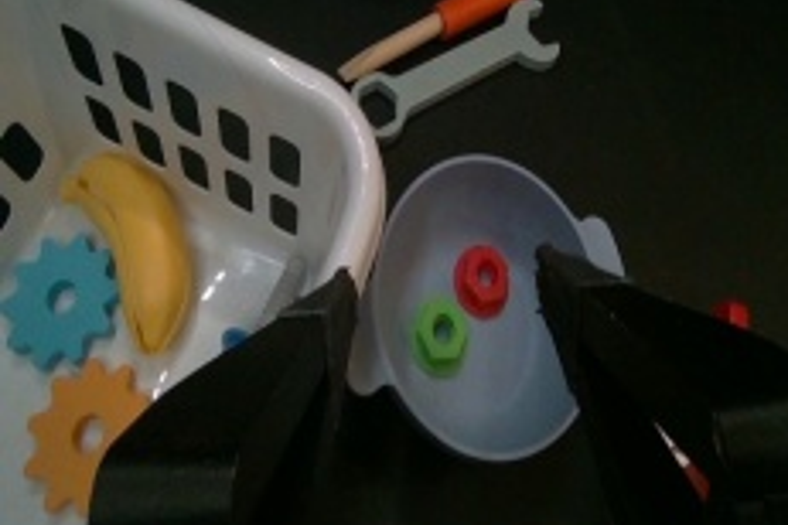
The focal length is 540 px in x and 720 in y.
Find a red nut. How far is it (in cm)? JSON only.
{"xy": [482, 277], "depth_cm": 31.6}
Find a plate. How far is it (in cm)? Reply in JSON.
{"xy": [503, 390], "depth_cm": 30.2}
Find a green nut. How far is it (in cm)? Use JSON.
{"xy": [441, 335], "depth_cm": 30.1}
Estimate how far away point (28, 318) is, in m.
0.267
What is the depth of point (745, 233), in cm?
38.2
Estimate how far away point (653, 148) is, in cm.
38.8
